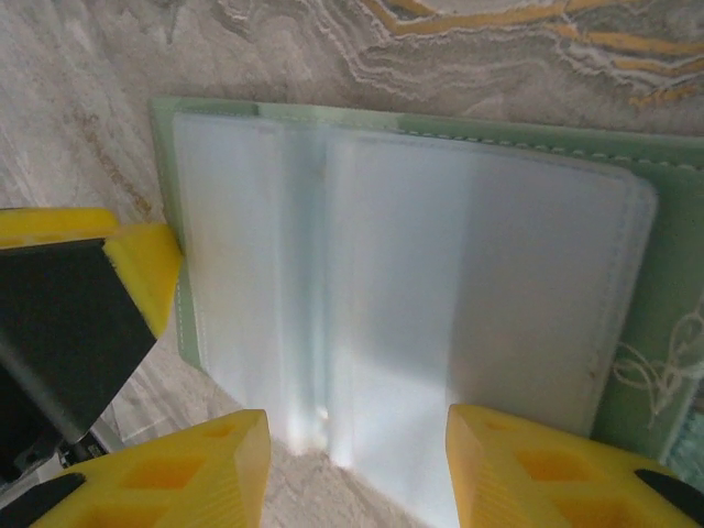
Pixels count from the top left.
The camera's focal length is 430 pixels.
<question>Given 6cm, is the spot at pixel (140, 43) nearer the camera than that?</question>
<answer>No</answer>
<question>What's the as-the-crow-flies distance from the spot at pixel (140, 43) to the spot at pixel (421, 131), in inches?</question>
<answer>Estimated: 4.6in.</answer>
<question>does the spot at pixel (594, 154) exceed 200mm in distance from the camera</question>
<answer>No</answer>
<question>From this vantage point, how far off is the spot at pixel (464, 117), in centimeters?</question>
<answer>It's 8.2cm away.</answer>
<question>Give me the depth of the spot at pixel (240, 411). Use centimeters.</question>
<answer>I'd estimate 8.8cm.</answer>
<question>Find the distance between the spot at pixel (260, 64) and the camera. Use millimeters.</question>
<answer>Looks like 113mm.</answer>
